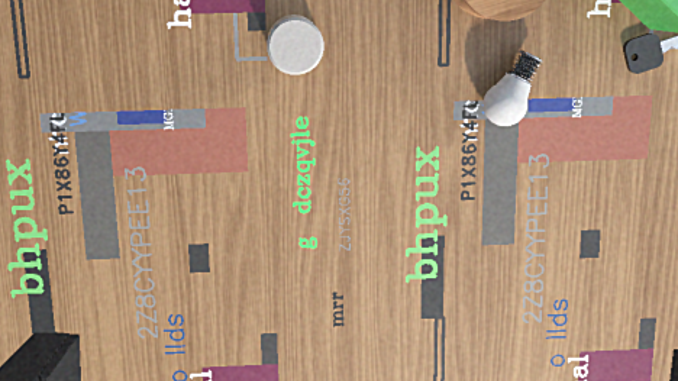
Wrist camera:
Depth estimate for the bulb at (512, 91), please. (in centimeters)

approx. 41.1 cm

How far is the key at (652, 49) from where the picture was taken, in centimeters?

approx. 42.7 cm

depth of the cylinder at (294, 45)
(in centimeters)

approx. 37.8 cm

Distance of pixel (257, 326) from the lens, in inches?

approx. 17.9 in

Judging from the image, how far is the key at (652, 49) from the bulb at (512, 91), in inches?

approx. 3.3 in

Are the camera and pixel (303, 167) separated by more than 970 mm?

no

